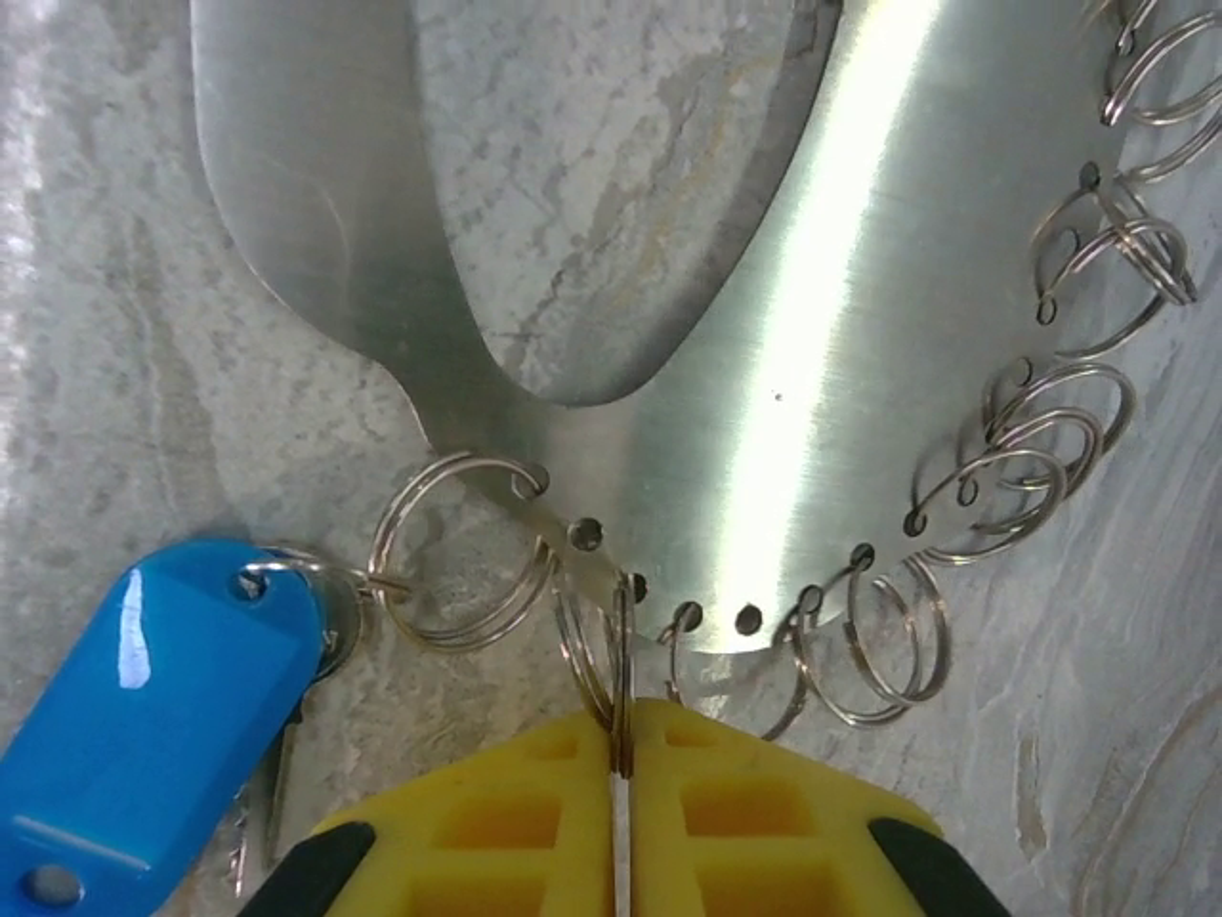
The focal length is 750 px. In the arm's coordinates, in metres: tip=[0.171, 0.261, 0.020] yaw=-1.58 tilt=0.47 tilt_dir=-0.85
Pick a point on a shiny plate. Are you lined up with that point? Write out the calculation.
Shiny plate: pixel (860, 344)
Going straight down, the gripper lands at: (603, 717)
Error right in the image ≈ 0.039 m
Error up in the image ≈ 0.048 m
Image right, in the arm's axes = (cos(yaw), sin(yaw)) = (cos(-1.58), sin(-1.58)) = (-0.009, -1.000)
Image up, in the arm's axes = (-sin(yaw), cos(yaw)) = (1.000, -0.009)
Move = error right × image right + error up × image up = 0.039 × (-0.009, -1.000) + 0.048 × (1.000, -0.009) = (0.048, -0.039) m
New position = tip + move = (0.171, 0.261) + (0.048, -0.039) = (0.219, 0.222) m
Length of the move = √(0.048² + (-0.039)²) = 0.062 m
Lined up (within 0.02 m)? 0.062 ≥ 0.02, so no
